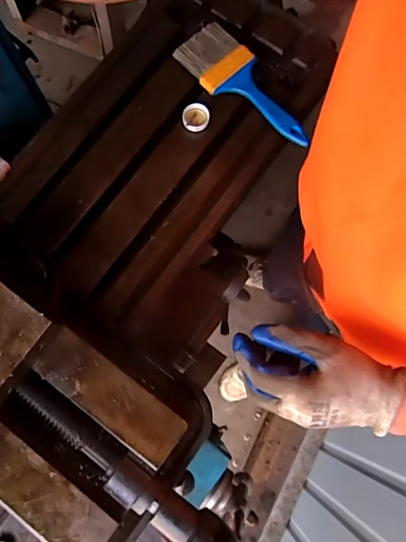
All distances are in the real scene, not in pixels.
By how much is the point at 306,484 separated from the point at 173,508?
3.026ft

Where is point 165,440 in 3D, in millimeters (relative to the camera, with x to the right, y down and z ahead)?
(-36, 152, 369)

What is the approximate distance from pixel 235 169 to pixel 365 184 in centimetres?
21.4

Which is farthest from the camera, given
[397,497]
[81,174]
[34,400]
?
[397,497]

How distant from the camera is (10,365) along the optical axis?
0.336m

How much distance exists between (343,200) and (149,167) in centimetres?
25.1

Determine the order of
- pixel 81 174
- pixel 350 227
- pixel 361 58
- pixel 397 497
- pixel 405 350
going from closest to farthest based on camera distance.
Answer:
1. pixel 361 58
2. pixel 350 227
3. pixel 405 350
4. pixel 81 174
5. pixel 397 497

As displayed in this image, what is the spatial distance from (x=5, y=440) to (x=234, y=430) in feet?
3.531

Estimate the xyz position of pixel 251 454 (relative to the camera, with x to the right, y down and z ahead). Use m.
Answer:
(0.140, 0.570, 1.304)

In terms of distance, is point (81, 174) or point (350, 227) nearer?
point (350, 227)

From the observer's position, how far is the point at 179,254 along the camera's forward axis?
1.579 feet

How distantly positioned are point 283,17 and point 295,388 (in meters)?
0.483

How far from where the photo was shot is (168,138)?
51.0 centimetres

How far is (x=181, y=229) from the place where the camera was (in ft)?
1.607

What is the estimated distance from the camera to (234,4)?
1.835 ft

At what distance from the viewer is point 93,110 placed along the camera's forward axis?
51.1cm

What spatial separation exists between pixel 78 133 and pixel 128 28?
0.159 meters

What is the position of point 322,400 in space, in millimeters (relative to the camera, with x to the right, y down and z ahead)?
(97, 109, 357)

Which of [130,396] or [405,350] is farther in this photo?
[405,350]

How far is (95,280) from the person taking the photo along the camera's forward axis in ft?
1.525

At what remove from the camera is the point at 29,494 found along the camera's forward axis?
1.158 feet

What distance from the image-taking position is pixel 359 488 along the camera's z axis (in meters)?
0.928
